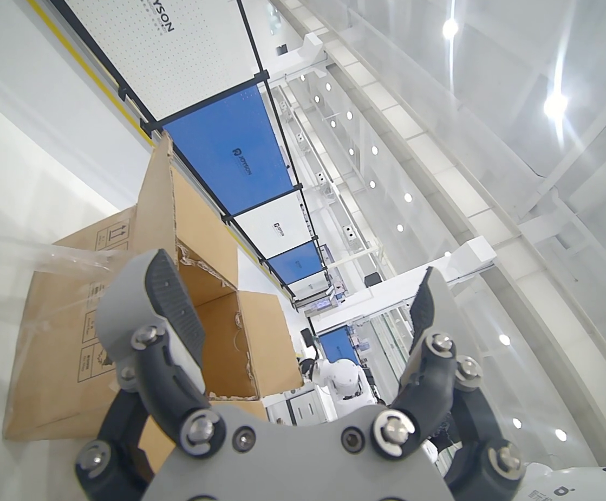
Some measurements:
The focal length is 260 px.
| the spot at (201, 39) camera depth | 6.1 feet. |
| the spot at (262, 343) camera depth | 1.8 feet. |
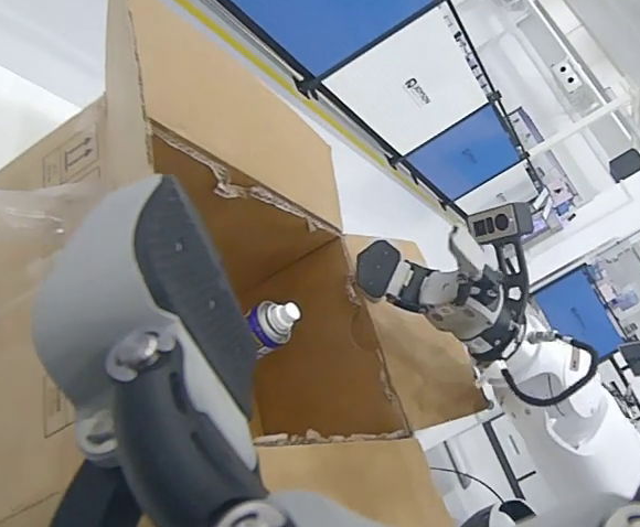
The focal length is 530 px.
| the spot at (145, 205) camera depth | 0.3 feet. |
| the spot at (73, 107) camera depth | 2.0 feet. |
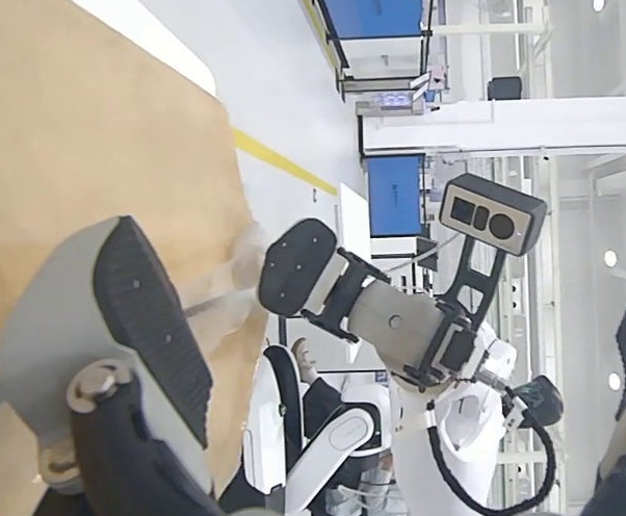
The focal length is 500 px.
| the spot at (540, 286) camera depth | 20.5 feet. |
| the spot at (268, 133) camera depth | 10.5 feet. |
